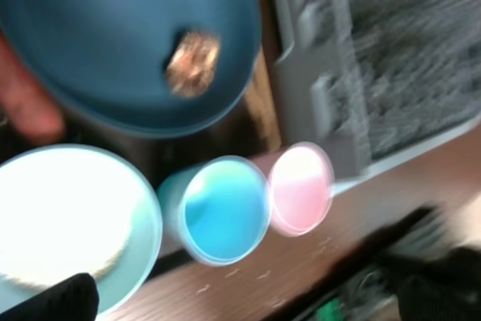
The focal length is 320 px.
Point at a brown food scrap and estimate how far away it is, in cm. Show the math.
Location: (190, 73)
Endpoints: (182, 96), (203, 33)
Size in pixels = sqrt((203 - 182)^2 + (96 - 33)^2) = 66 px
True size ≈ 5.9 cm
Distance = focal length * true size / size in pixels = 320 * 5.9 / 66 = 28.6 cm
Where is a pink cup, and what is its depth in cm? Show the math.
Location: (298, 169)
Endpoints: (288, 148), (311, 229)
Size in pixels = sqrt((311 - 288)^2 + (229 - 148)^2) = 84 px
True size ≈ 7.6 cm
Distance = focal length * true size / size in pixels = 320 * 7.6 / 84 = 29.0 cm
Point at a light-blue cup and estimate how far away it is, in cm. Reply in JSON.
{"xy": [214, 194], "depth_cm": 30.1}
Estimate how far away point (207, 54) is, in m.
0.289
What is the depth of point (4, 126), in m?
0.222
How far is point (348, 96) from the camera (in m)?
0.309
